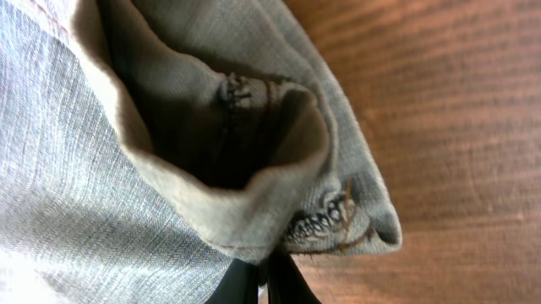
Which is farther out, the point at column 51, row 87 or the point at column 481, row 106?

That would be the point at column 51, row 87.

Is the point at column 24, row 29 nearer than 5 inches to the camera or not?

Yes

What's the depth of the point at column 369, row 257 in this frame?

It's 3.5 inches away.

